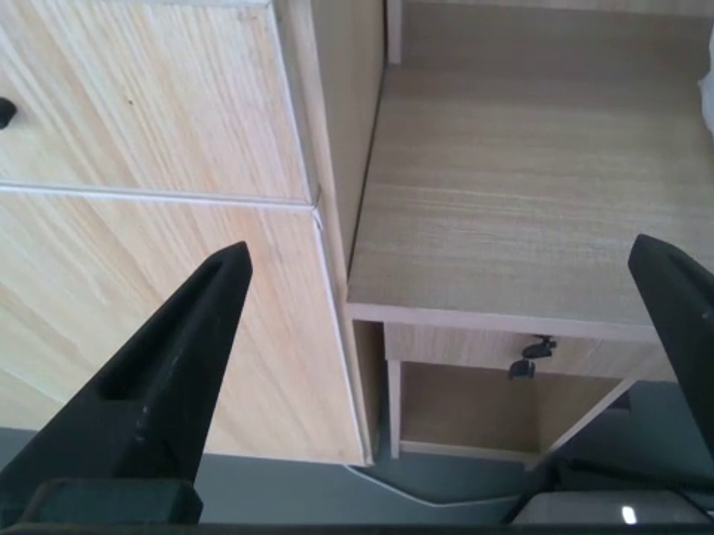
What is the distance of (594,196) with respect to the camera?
45.7 cm

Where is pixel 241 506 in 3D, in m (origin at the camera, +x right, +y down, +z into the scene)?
(-0.231, 0.484, 0.998)

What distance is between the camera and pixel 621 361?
470 millimetres

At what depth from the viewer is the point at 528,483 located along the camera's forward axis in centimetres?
97.4

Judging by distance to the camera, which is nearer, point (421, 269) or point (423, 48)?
point (421, 269)

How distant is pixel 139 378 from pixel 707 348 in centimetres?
11.0

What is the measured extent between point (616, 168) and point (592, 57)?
7.75 inches

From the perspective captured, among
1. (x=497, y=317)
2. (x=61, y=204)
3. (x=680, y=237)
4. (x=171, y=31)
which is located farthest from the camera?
(x=680, y=237)

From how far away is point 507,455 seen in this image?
94.5cm

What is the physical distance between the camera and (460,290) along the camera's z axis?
0.41m

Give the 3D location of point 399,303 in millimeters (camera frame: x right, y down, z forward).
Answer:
(36, 31, 402)

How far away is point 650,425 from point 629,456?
3.63 inches

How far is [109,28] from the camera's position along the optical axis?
0.23m

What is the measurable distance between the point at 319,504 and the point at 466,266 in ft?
2.50

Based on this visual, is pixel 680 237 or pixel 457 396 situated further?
pixel 457 396

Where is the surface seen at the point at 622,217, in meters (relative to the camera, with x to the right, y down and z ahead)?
(0.250, -0.047, 0.442)

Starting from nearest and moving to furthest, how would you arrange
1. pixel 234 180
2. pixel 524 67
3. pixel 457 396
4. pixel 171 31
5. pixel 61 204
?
pixel 171 31
pixel 234 180
pixel 61 204
pixel 524 67
pixel 457 396

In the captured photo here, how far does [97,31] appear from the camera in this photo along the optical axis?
23.3 centimetres

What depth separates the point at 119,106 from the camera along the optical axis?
26.9cm

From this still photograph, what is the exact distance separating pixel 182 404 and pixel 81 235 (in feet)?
1.11

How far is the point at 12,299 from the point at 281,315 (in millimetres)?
269

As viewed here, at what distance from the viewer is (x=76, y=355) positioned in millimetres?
608

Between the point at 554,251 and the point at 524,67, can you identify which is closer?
the point at 554,251
